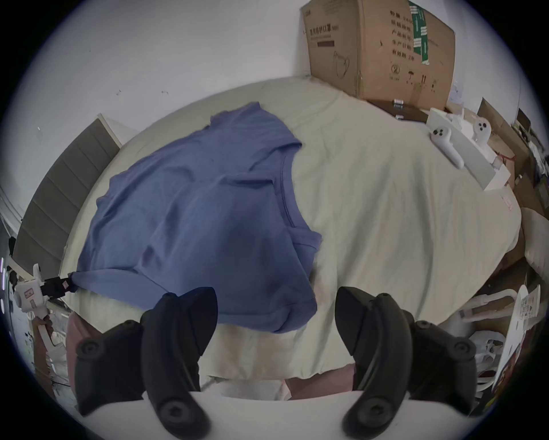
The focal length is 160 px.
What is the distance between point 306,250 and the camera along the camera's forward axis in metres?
0.165

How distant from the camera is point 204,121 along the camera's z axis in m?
0.452

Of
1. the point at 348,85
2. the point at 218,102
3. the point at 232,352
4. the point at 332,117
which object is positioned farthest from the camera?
the point at 218,102

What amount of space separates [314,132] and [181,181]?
0.278 meters

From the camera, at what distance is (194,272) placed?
0.173 m

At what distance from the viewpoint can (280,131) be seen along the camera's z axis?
30.1cm

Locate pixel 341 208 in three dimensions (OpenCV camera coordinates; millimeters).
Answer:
(82, -15, 189)

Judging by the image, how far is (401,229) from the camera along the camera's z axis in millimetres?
157

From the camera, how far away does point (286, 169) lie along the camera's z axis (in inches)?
9.41

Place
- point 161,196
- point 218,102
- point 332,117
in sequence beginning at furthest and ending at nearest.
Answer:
point 218,102 > point 332,117 > point 161,196

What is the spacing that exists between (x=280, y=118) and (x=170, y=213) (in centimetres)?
32.7

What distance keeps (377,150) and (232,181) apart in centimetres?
25.7

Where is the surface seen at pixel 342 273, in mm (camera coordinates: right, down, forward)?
(68, 53, 148)

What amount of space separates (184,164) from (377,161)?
0.370 metres

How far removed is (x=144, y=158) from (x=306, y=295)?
23.25 inches

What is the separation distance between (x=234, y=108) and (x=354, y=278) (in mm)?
586

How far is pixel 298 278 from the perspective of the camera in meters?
0.149

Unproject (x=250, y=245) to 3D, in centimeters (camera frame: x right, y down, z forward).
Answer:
(-2.6, 2.8, 17.5)

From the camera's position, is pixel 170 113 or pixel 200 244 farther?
pixel 170 113

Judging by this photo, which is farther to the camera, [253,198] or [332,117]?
[332,117]

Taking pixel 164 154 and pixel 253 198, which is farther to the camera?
pixel 164 154

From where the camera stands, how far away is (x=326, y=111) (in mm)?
348

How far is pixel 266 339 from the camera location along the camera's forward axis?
127 millimetres
